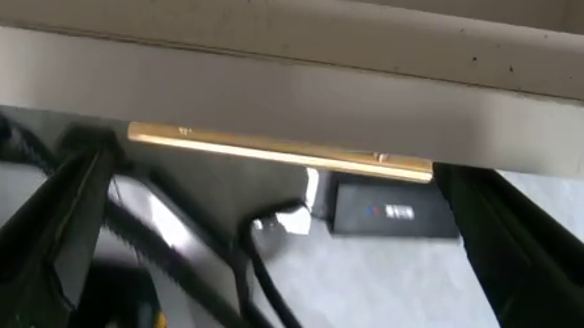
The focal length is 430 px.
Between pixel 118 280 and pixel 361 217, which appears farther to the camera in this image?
pixel 361 217

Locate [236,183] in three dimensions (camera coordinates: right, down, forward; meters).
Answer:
(-0.091, 0.030, 0.684)

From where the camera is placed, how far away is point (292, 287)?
2.416 feet

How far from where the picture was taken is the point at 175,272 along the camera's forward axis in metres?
0.430

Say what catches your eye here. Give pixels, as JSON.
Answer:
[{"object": "handle", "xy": [280, 151]}]

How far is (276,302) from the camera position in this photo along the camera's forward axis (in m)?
0.625

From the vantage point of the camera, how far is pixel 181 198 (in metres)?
0.445

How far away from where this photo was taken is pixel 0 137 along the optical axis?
40.9 centimetres

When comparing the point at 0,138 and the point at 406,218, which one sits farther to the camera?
the point at 406,218

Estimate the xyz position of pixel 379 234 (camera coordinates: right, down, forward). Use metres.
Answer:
(0.136, 0.111, 0.698)

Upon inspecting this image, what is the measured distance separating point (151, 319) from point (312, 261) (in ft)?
1.066

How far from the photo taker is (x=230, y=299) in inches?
18.45

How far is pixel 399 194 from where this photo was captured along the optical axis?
0.674 m

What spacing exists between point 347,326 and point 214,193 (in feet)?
1.106

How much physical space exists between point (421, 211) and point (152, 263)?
430mm

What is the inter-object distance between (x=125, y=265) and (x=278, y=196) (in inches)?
12.04

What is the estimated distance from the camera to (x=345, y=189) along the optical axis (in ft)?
2.179
